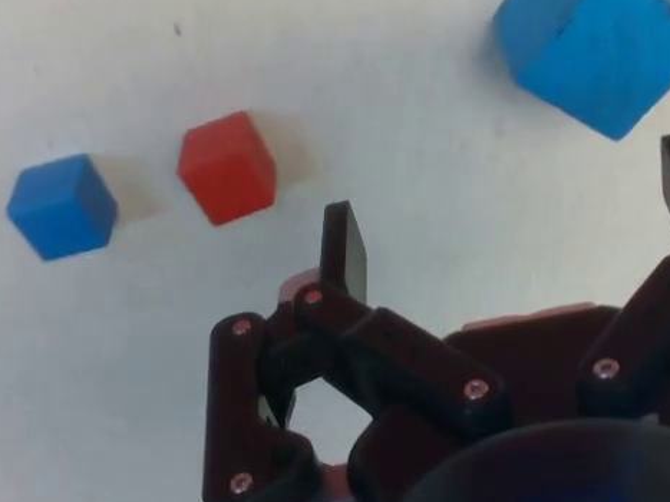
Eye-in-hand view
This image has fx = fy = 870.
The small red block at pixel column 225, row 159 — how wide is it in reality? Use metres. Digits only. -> 0.037
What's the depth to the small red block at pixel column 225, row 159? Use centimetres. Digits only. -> 33.4
